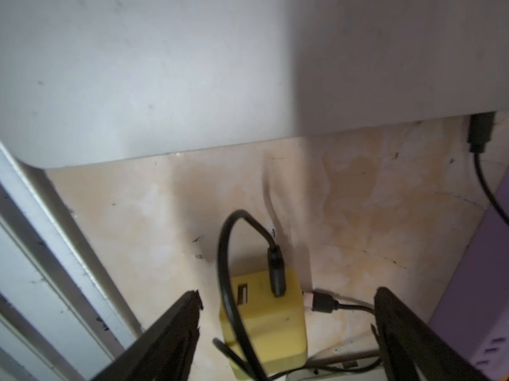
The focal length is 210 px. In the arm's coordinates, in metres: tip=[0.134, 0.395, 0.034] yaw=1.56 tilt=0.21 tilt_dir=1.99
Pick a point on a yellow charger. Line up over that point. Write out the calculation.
Yellow charger: pixel (268, 323)
Going straight down, the gripper lands at: (283, 304)
Error right in the image ≈ -0.007 m
Error up in the image ≈ -0.007 m
Image right, in the arm's axes = (cos(yaw), sin(yaw)) = (cos(1.56), sin(1.56)) = (0.011, 1.000)
Image up, in the arm's axes = (-sin(yaw), cos(yaw)) = (-1.000, 0.011)
Move = error right × image right + error up × image up = -0.007 × (0.011, 1.000) + (-0.007) × (-1.000, 0.011) = (0.007, -0.007) m
New position = tip + move = (0.134, 0.395) + (0.007, -0.007) = (0.141, 0.388) m
Distance to move = √(0.007² + (-0.007)²) = 0.010 m
Already lined up (within 0.02 m)? 0.010 < 0.02, so yes
